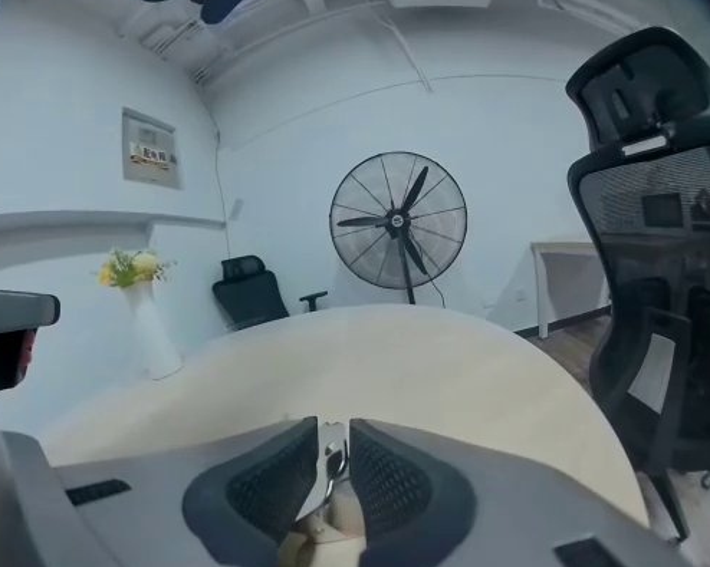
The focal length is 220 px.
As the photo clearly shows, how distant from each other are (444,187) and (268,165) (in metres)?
1.40

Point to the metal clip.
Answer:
(331,461)

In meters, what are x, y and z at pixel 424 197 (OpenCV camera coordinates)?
(0.416, -0.513, 1.250)

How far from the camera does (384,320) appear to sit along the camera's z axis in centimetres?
52.3

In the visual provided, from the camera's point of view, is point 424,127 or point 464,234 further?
point 424,127

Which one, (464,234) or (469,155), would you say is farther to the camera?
(469,155)

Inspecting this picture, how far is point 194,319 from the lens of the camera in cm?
119.7

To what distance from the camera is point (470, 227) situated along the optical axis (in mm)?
1586

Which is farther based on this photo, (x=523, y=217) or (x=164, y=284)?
(x=523, y=217)

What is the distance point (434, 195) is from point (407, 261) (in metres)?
0.44

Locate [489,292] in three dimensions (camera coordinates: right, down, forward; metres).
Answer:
(1.088, 0.051, 1.640)

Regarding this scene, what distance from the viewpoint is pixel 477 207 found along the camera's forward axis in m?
1.56

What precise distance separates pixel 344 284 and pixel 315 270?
0.868 ft

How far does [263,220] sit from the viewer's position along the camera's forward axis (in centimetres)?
174.0

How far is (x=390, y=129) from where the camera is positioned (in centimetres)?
154.0

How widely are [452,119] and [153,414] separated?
2252 mm

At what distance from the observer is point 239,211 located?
5.729ft

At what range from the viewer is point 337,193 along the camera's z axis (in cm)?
130.4
